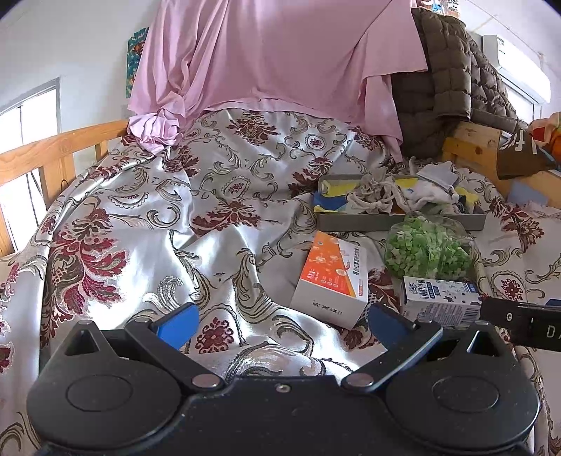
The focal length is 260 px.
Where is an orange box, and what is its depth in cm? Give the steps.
Position in the image: (331, 276)
Opposite edges: (302, 269), (368, 293)
Size in the image = √((368 - 302)² + (293 - 269)²) = 70 px
Actual size ≈ 7.7 cm
Depth = focal length · actual size / size in the image = 260 · 7.7 / 70 = 28.6 cm
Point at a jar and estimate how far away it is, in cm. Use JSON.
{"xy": [427, 251], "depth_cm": 31.7}
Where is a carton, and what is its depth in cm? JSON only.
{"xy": [439, 294], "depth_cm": 28.0}
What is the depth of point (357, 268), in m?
0.312
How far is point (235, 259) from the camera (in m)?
0.326
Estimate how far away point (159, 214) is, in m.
0.374
